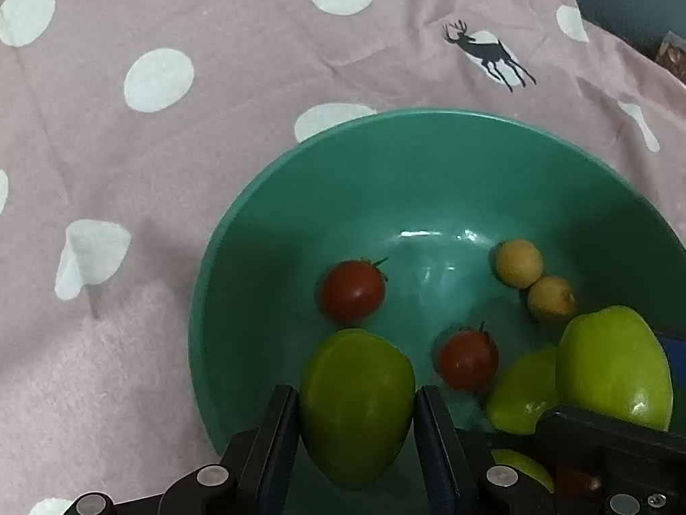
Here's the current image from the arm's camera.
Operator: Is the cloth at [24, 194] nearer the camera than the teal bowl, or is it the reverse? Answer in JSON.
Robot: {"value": "teal bowl"}
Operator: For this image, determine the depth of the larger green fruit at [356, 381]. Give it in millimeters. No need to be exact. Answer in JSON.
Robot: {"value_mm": 108}
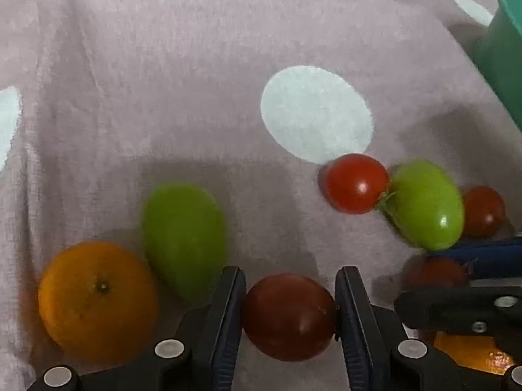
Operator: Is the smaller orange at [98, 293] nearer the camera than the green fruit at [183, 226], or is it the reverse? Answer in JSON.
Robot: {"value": "smaller orange"}
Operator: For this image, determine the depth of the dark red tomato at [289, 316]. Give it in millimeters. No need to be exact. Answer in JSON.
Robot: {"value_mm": 103}
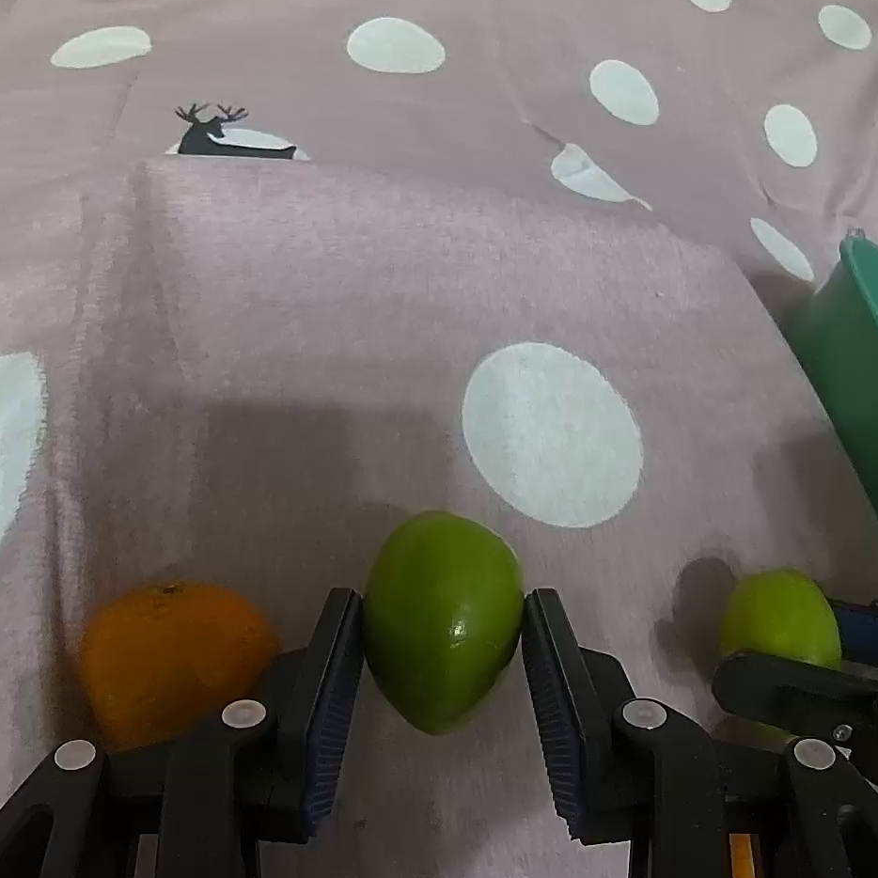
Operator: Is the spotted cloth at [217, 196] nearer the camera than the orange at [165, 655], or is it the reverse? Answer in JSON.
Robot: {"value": "orange"}
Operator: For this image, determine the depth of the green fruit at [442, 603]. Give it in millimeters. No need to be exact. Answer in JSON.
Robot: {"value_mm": 106}
